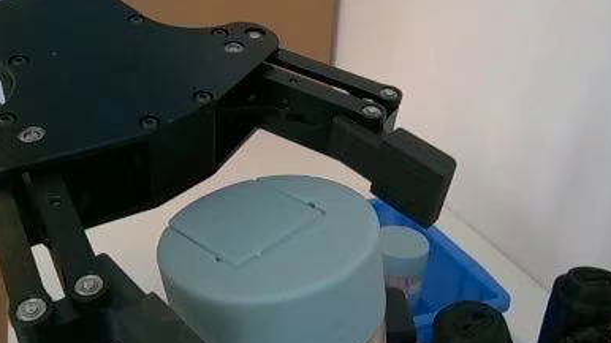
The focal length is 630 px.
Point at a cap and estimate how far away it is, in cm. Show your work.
Pixel: (269, 261)
Edges: (167, 291), (382, 268)
Apparent span = sqrt((382 - 167)**2 + (291 - 268)**2) = 216 px
True span ~ 4.5 cm
Distance = focal length * true span / apparent span = 630 * 4.5 / 216 = 13.1 cm
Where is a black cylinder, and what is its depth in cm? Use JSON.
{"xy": [586, 309], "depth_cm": 34.9}
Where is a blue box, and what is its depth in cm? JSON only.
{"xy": [453, 280], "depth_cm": 53.6}
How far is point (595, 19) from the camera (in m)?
0.53
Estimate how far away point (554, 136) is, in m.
0.59
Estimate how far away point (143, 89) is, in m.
0.15
